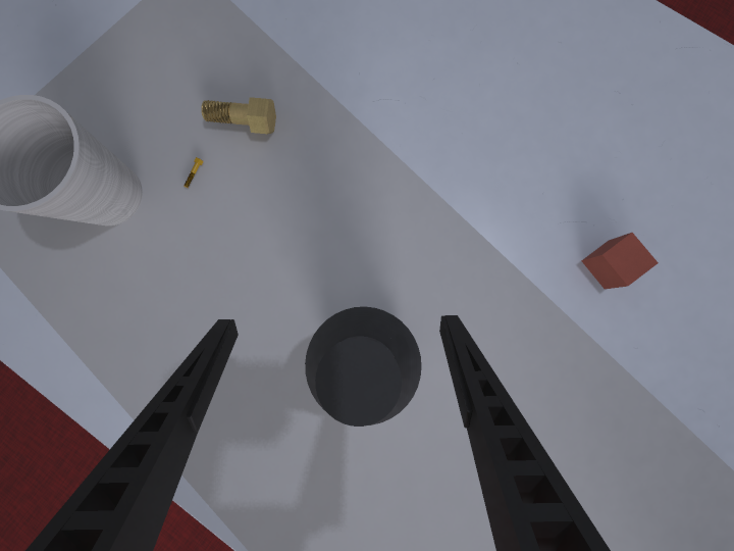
(1) Which is closer to the camera if you compare the bolt near (243, 113) and the bottle near (363, 366)?
1) the bottle
2) the bolt
Solution: 1) the bottle
(2) Verify: the block near (620, 261) has smaller depth from the camera than the surface at (40, 27).
1) Yes
2) No
Solution: 1) Yes
(3) If I drew a straight line from the block near (620, 261) to the bottle near (363, 366), how long would it be?
1) 16.5 in
2) 8.8 in
Solution: 2) 8.8 in
(4) Need to know the nearer one: the surface at (473, 15) or the surface at (614, 252).
1) the surface at (614, 252)
2) the surface at (473, 15)
Solution: 1) the surface at (614, 252)
(5) More than 20 in between the camera and the surface at (731, 402)?
1) Yes
2) No
Solution: 2) No
(6) Range to the surface at (224, 187)?
1) 5.6 in
2) 2.6 in
3) 11.9 in
Solution: 3) 11.9 in
(7) What distance separates the surface at (312, 499) from the bolt near (243, 113)?
1) 19.8 in
2) 11.5 in
Solution: 2) 11.5 in
